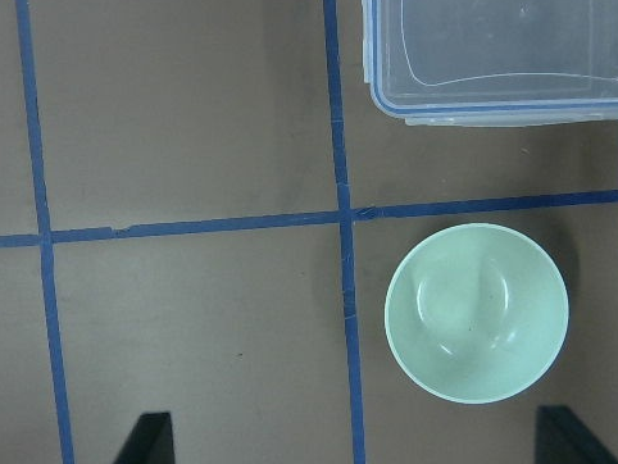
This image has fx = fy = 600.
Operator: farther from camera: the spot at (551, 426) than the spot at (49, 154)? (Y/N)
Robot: N
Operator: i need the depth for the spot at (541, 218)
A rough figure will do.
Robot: 0.49 metres
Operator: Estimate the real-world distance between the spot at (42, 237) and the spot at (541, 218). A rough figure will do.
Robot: 0.41 metres
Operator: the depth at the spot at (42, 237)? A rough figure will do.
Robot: 0.49 metres
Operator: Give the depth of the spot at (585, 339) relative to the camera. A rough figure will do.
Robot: 0.50 metres
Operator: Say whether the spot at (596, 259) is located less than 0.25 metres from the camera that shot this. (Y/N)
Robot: N
